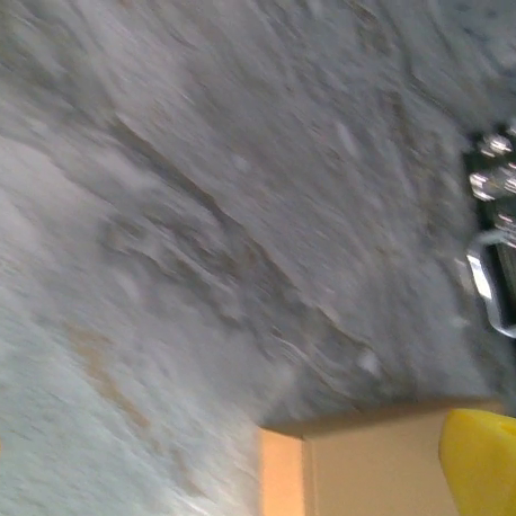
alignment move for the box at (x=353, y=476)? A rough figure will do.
3in right, 6in down
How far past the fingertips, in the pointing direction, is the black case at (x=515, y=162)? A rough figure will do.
approx. 13in
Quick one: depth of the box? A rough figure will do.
approx. 10in
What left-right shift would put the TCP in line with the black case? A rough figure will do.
11in right
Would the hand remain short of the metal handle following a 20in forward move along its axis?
no
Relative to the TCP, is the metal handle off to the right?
yes
